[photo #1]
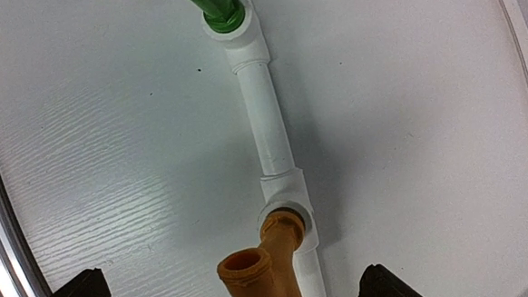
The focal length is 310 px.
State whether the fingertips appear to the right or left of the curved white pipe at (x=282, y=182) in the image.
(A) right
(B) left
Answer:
B
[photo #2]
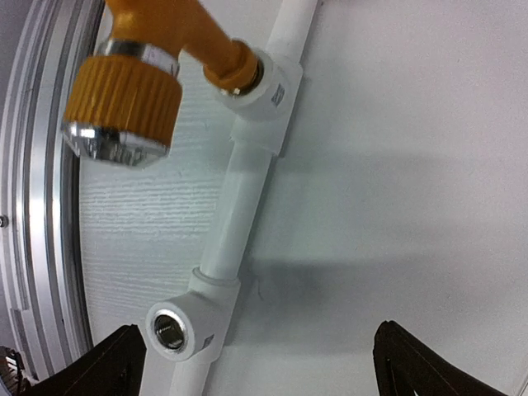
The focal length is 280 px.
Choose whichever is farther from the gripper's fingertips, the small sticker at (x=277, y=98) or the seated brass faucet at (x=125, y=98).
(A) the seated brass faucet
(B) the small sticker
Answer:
B
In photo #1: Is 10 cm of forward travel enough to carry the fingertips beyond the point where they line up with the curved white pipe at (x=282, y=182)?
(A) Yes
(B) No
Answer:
B
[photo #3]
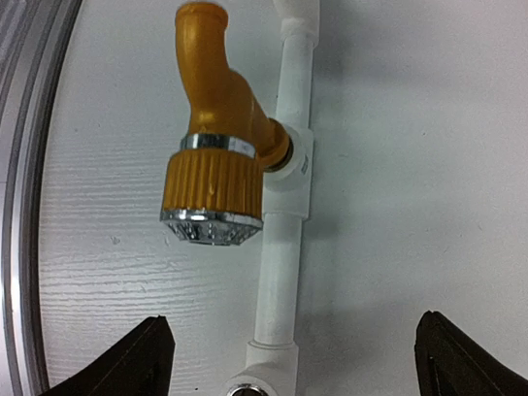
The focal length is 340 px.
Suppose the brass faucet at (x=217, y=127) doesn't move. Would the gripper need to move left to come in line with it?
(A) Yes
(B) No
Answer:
A
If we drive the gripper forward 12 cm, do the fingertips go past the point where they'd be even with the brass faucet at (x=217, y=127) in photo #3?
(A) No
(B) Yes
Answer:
B
